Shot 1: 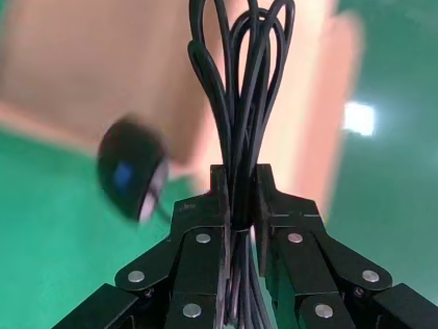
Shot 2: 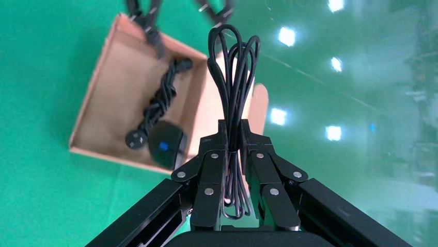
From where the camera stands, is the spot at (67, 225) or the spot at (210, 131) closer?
spot at (67, 225)
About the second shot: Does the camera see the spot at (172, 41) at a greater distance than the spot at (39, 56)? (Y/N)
Y
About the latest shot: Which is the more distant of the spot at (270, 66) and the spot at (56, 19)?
spot at (270, 66)
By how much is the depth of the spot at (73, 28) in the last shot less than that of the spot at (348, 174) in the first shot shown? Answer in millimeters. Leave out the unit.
165
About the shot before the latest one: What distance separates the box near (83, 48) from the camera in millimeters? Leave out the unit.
359
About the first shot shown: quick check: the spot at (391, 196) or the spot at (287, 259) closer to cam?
spot at (287, 259)
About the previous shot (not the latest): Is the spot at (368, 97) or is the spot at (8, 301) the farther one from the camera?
spot at (368, 97)
